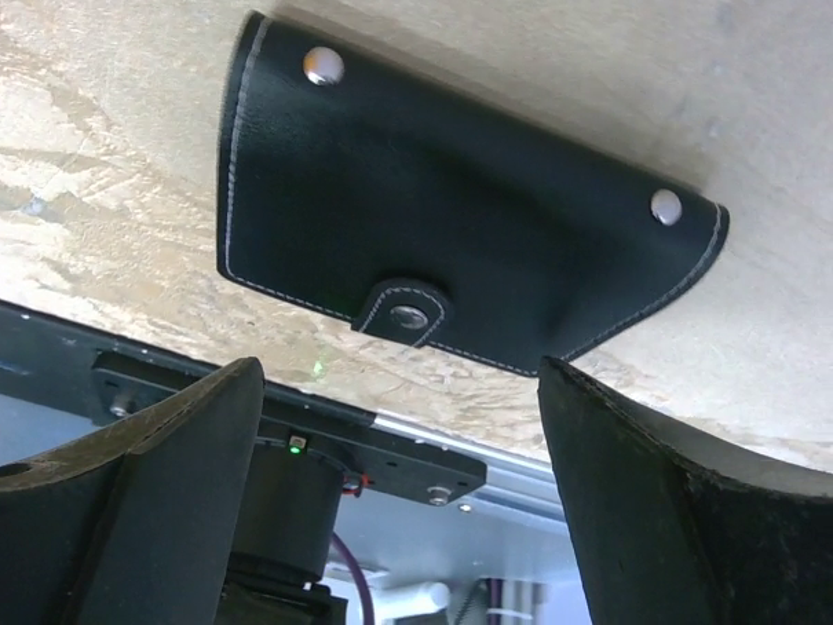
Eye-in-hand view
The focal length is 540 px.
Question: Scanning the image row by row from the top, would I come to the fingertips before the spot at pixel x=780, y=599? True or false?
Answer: True

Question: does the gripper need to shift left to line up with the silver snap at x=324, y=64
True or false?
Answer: True

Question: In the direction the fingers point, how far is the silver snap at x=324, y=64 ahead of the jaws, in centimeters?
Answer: 1.2

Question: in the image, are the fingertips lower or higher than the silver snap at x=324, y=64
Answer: Lower

